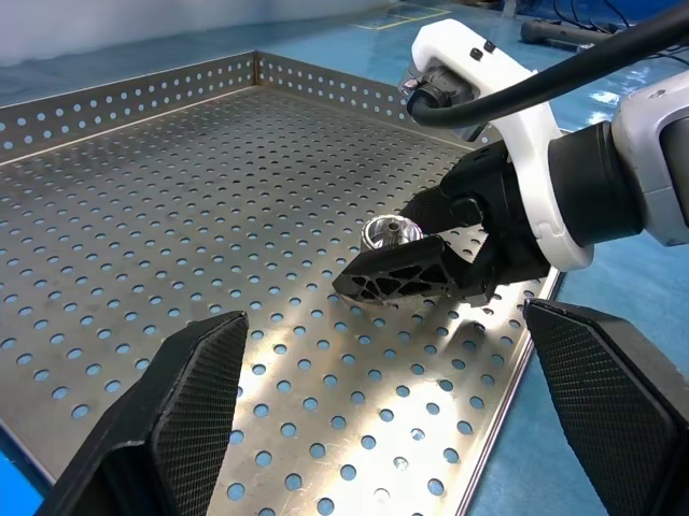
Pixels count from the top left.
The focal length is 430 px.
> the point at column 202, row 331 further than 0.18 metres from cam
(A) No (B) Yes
(A)
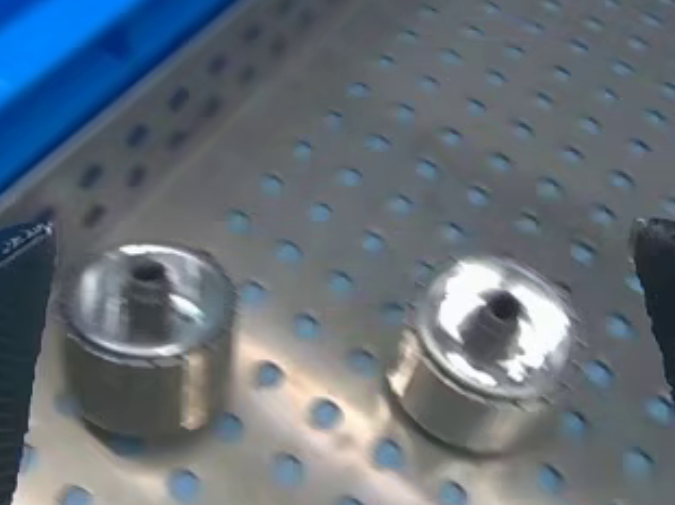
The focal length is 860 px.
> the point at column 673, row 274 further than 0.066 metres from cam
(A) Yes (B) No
(A)
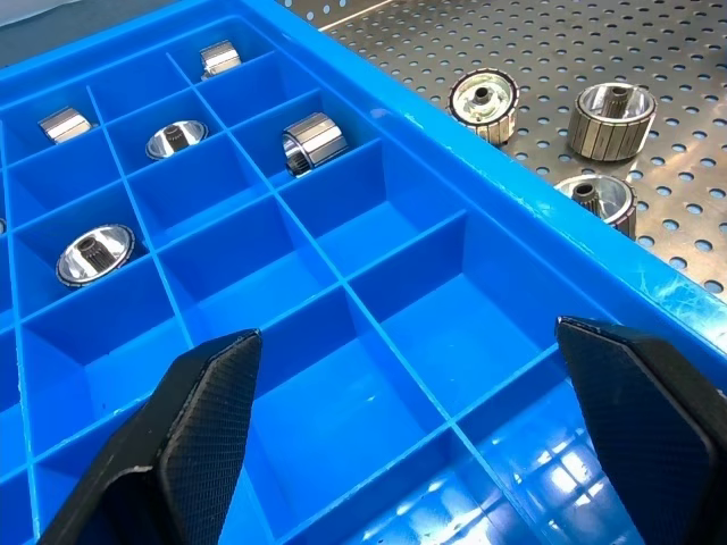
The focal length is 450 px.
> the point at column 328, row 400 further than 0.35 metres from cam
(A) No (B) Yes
(A)
